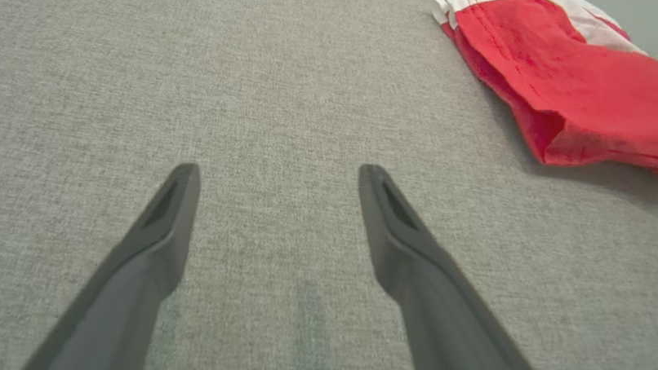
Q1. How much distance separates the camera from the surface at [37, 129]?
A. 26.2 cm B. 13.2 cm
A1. B. 13.2 cm

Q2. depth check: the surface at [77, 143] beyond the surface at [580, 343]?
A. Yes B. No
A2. B. No

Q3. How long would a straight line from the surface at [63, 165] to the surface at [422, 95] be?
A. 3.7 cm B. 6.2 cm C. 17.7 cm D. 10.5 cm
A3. C. 17.7 cm

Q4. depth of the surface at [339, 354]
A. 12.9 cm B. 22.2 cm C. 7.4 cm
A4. A. 12.9 cm

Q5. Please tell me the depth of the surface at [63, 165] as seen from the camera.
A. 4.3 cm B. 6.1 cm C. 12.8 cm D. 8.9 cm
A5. C. 12.8 cm

